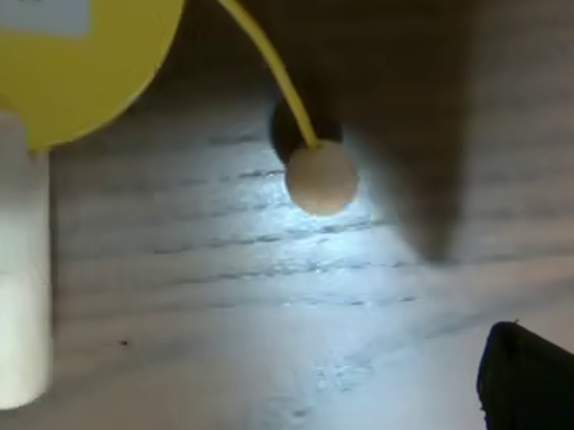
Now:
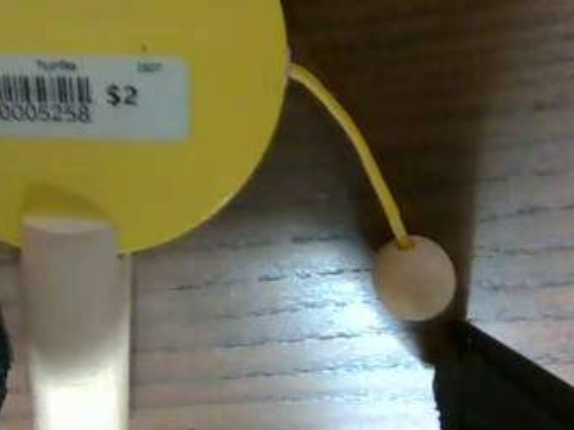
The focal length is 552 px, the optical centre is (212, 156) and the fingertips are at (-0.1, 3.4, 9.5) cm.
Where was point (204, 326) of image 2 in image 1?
[128, 233]
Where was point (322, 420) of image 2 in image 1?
[249, 327]
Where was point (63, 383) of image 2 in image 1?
out of view
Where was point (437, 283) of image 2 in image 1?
[342, 180]
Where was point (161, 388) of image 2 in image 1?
[87, 298]
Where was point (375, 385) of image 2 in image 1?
[295, 290]
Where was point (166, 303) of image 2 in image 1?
[90, 210]
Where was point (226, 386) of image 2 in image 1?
[152, 295]
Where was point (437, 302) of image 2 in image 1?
[343, 198]
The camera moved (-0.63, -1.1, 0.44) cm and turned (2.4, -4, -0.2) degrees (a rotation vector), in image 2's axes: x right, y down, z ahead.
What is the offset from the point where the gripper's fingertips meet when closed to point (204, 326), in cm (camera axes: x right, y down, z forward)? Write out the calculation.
In image 1: (128, 233)
Lens distortion: small
With the camera's turn undone = (128, 233) rotated by (-2.4, 4, 0.2) degrees = (166, 256)
Disparity in y = 256 - 326 = -70 px
Pixels from centre = 256 - 156 = 100 px
Depth = (focal length * move down - pixels from centre * move ahead) / disparity = (552 * (-1.1) - 100 * 0.44) / (-70) = (-607.2 - 44) / (-70) = -651.2 / (-70) = 9.3 cm
Right of the camera = (x - centre x) * depth / focal length = (204 - 212) * 9.3 / 552 = -0.1 cm
Down from the camera = (y - centre y) * depth / focal length = (326 - 156) * 9.3 / 552 = 2.9 cm
Offset = (right, down, depth) - fingertips = (-0.1, 2.9, 9.3) - (-0.1, 3.4, 9.5) = (0.0, -0.5, -0.2) cm
Is that point where the fingertips would close? yes
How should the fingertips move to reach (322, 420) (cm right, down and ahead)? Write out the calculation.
In image 1: (249, 327)
Lens distortion: small
With the camera's turn undone = (249, 327) rotated by (-2.4, 4, 0.2) degrees = (288, 354)
Disparity in y = 354 - 420 = -66 px
Pixels from centre = 354 - 156 = 198 px
Depth = (focal length * move down - pixels from centre * move ahead) / disparity = (552 * (-1.1) - 198 * 0.44) / (-66) = (-607.2 - 87.12) / (-66) = -694.32 / (-66) = 10.5 cm
Right of the camera = (x - centre x) * depth / focal length = (322 - 212) * 10.5 / 552 = 2.1 cm
Down from the camera = (y - centre y) * depth / focal length = (420 - 156) * 10.5 / 552 = 5.0 cm
Offset = (right, down, depth) - fingertips = (2.1, 5.0, 10.5) - (-0.1, 3.4, 9.5) = (2.2, 1.6, 1.0) cm
Is that point where the fingertips would close? no
